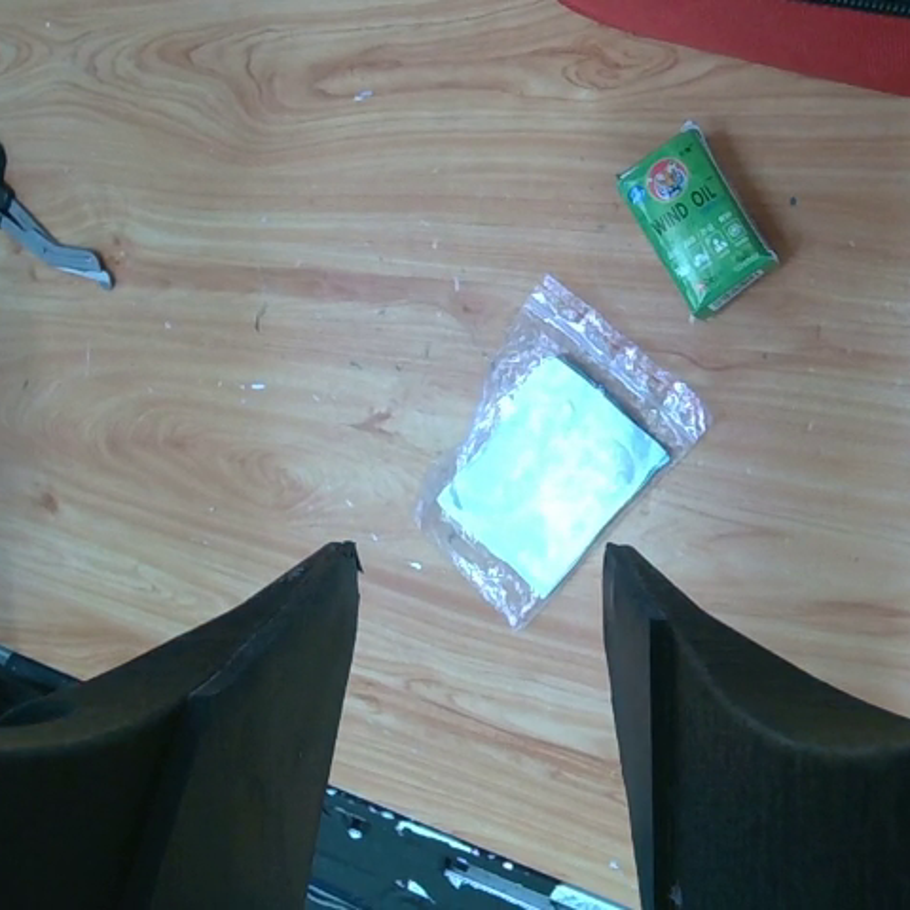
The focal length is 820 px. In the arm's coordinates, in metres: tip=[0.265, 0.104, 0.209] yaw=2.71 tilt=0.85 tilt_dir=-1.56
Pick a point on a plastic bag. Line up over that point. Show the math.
Plastic bag: at (586, 418)
Going straight down, the gripper lands at: (711, 449)
Offset right in the picture ~ -0.050 m
Offset up in the picture ~ 0.011 m
Picture right, in the arm's axes = (cos(yaw), sin(yaw)) = (cos(2.71), sin(2.71)) = (-0.908, 0.418)
Picture up, in the arm's axes = (-sin(yaw), cos(yaw)) = (-0.418, -0.908)
Move = offset right * picture right + offset up * picture up = -0.050 * (-0.908, 0.418) + 0.011 * (-0.418, -0.908) = (0.041, -0.031) m
Target = tip + move = (0.265, 0.104) + (0.041, -0.031) = (0.306, 0.073) m
Length of the move = sqrt(0.041**2 + (-0.031)**2) = 0.051 m
Lined up before moving (within 0.02 m)? 0.051 >= 0.02, so no
